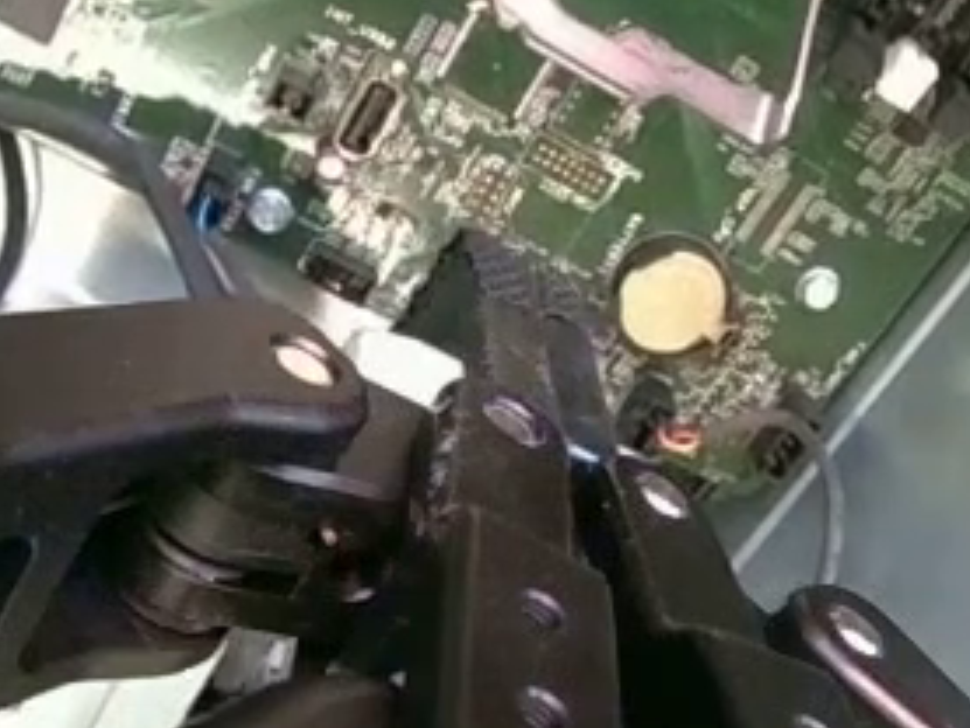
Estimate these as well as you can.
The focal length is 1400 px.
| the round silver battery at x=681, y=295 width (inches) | 0.9 |
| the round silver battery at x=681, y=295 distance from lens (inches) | 9.8 |
